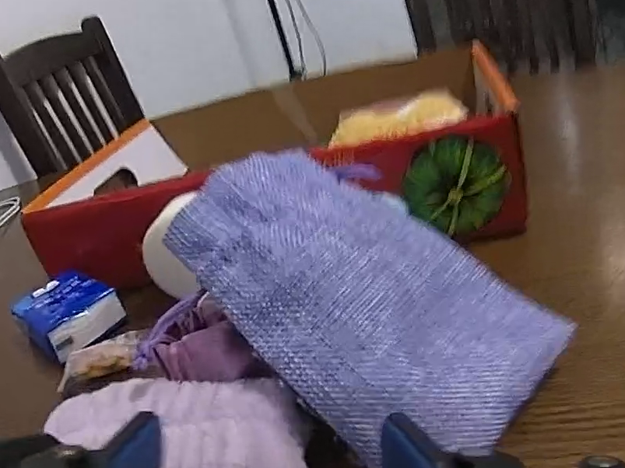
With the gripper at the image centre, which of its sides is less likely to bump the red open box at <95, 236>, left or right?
Right.

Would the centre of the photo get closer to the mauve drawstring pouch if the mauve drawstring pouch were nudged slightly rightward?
Yes.

